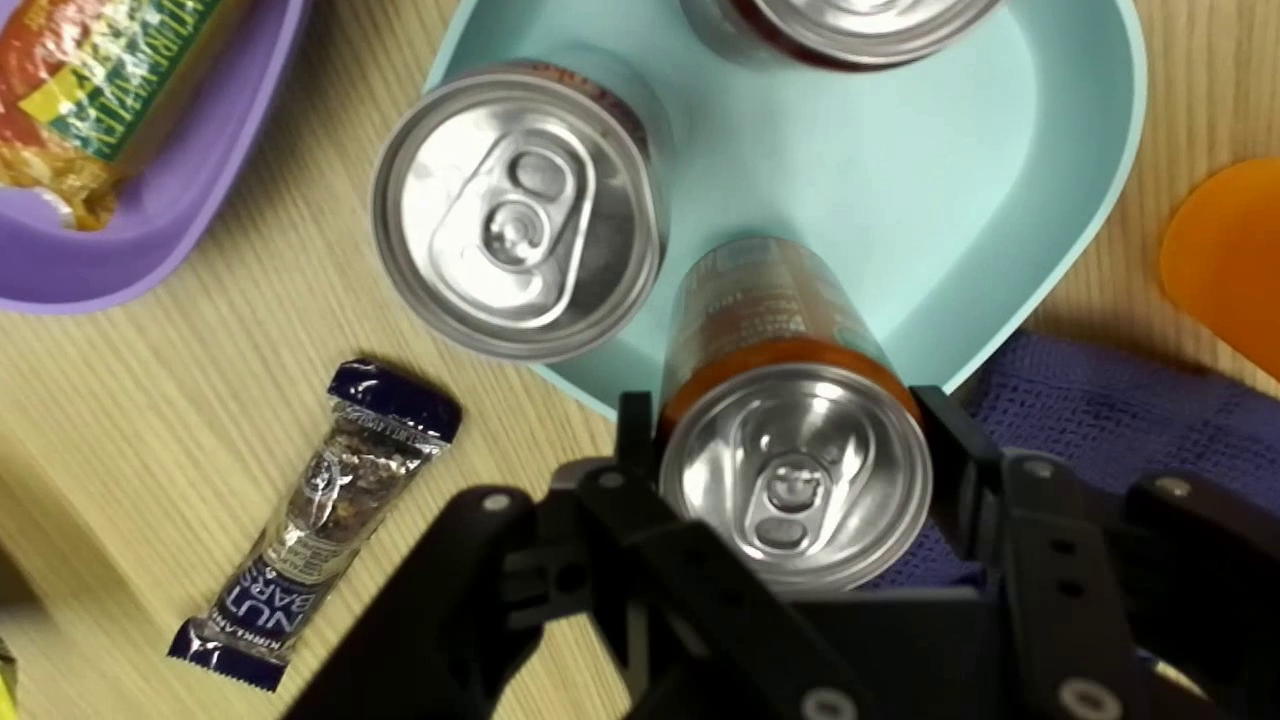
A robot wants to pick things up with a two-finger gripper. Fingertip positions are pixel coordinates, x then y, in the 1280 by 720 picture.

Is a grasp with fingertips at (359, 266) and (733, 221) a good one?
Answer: Yes

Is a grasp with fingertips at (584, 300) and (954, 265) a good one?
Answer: No

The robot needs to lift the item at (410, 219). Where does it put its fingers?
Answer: [[377, 86], [679, 290]]

